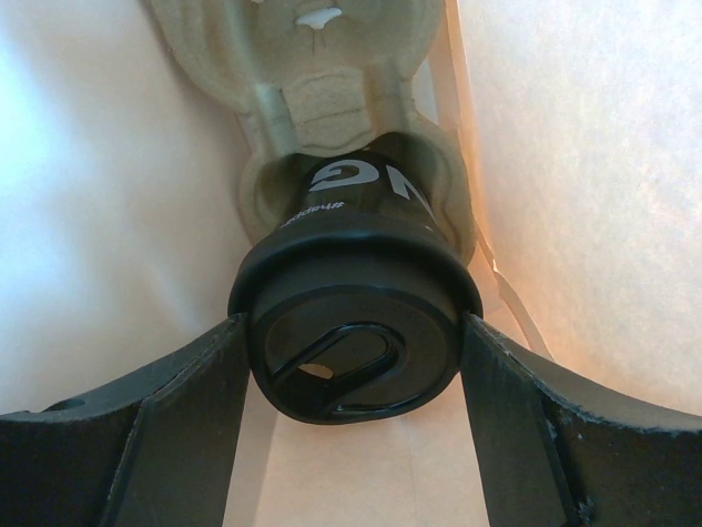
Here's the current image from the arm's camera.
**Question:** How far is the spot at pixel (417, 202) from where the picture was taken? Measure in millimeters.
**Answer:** 175

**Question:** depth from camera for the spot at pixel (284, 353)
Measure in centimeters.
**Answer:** 14.2

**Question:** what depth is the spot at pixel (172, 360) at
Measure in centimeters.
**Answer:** 10.2

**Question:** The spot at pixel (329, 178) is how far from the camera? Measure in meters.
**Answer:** 0.185

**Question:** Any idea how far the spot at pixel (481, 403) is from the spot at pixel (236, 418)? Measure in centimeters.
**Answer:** 7.2

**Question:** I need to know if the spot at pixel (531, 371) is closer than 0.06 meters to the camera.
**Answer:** No

